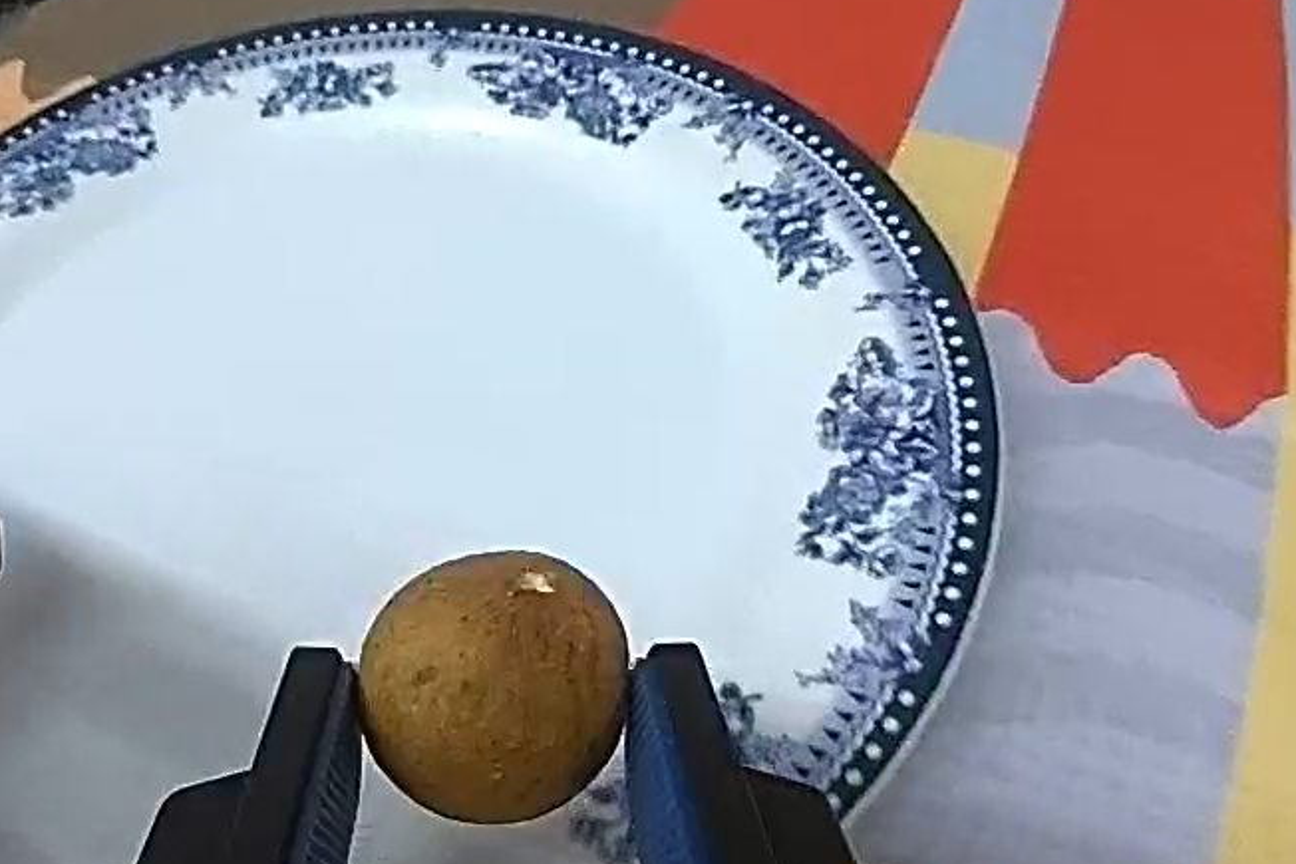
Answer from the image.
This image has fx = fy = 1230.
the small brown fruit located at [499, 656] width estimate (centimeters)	2.5
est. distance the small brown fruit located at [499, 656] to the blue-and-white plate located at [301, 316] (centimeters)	11.7
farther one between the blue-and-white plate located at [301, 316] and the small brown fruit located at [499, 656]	blue-and-white plate
